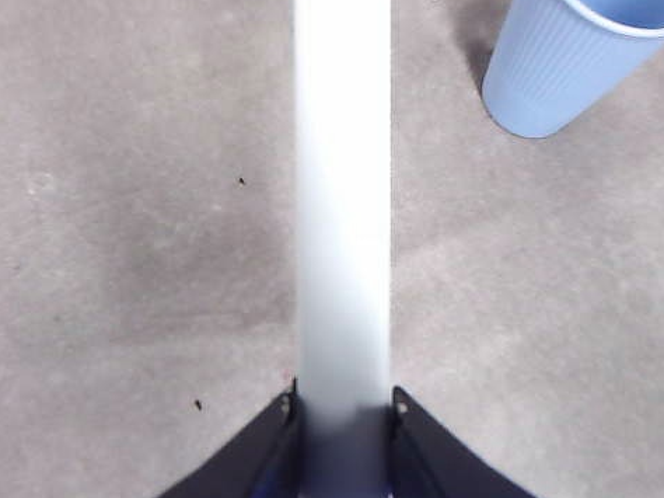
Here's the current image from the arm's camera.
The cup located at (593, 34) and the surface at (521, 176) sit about 9.9 cm from each other.
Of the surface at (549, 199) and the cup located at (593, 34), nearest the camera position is the cup located at (593, 34).
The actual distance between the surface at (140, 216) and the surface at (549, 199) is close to 22.8 cm.
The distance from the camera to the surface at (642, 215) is 37.3 cm.
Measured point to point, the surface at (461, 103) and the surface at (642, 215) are 12.5 cm apart.
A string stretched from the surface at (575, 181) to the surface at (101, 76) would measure 27.6 cm.
